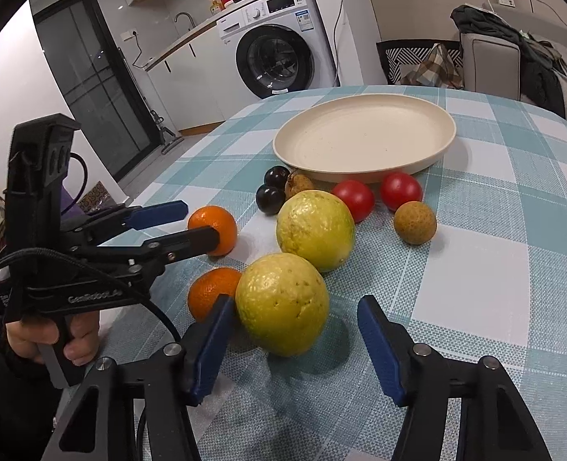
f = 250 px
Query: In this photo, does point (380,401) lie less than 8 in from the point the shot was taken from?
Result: yes
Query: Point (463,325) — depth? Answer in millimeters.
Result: around 107 mm
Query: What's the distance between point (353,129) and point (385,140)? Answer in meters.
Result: around 0.052 m
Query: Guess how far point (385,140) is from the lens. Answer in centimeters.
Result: around 25.9 cm
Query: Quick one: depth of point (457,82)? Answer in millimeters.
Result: around 1038 mm
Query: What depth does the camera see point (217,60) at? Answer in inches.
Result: around 56.8 in
